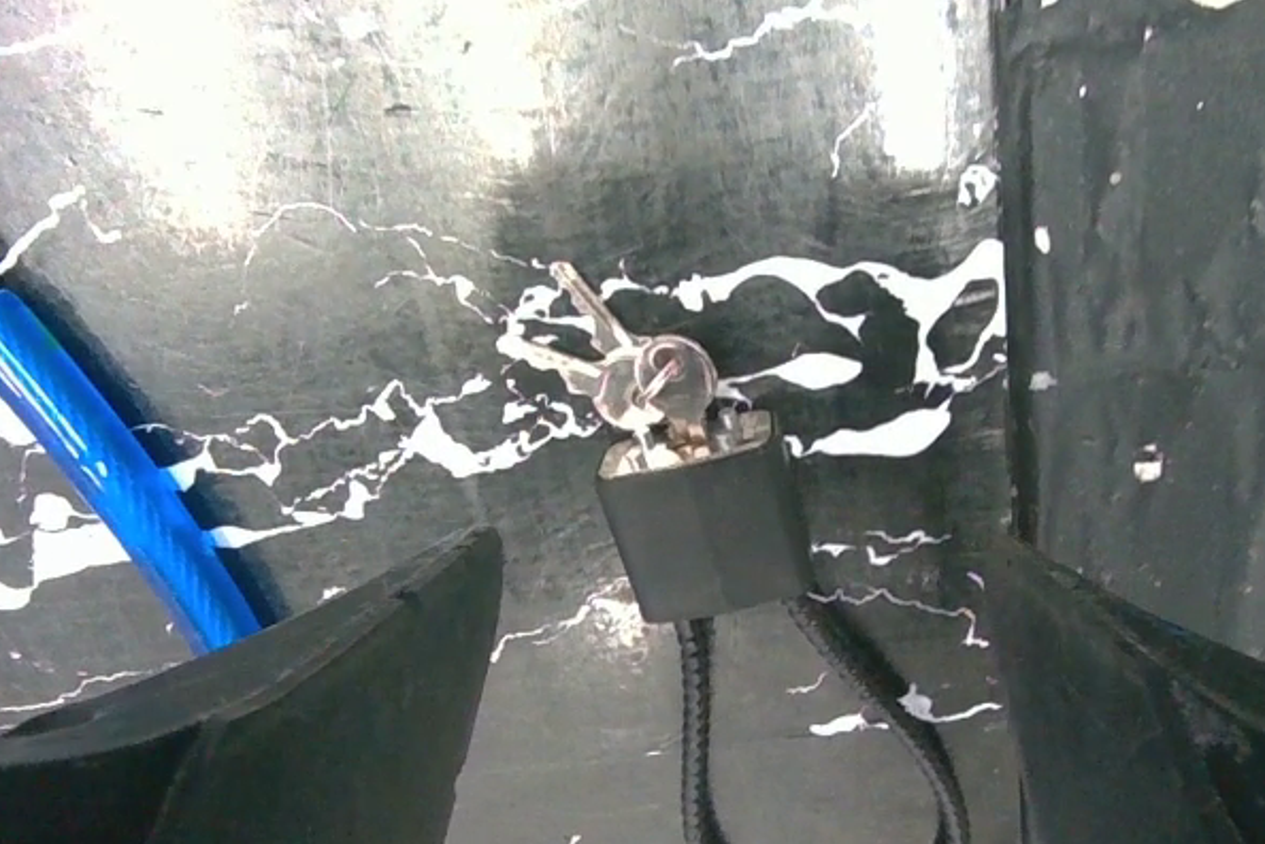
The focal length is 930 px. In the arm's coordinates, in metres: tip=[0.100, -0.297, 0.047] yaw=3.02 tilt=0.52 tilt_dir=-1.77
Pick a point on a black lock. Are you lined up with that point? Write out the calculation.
Black lock: at (703, 531)
Where the gripper would land: (734, 503)
Gap right in the image ≈ -0.005 m
Gap up in the image ≈ -0.006 m
Image right, in the arm's axes = (cos(yaw), sin(yaw)) = (cos(3.02), sin(3.02)) = (-0.993, 0.121)
Image up, in the arm's axes = (-sin(yaw), cos(yaw)) = (-0.121, -0.993)
Move = gap right * image right + gap up * image up = -0.005 * (-0.993, 0.121) + (-0.006) * (-0.121, -0.993) = (0.006, 0.005) m
Goal = tip + move = (0.100, -0.297) + (0.006, 0.005) = (0.106, -0.292) m
Length of the move = sqrt(0.006^2 + 0.005^2) = 0.008 m
Lined up (within 0.02 m)? 0.008 < 0.02, so yes
